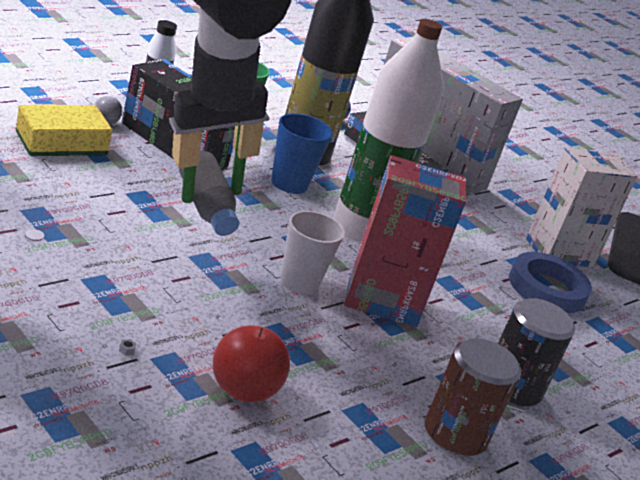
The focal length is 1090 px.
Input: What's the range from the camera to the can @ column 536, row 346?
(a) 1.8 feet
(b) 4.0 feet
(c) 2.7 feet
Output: b
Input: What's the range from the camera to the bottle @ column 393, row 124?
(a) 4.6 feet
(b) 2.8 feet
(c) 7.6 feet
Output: a
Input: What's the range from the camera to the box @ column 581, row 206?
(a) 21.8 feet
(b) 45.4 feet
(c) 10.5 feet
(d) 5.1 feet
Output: d
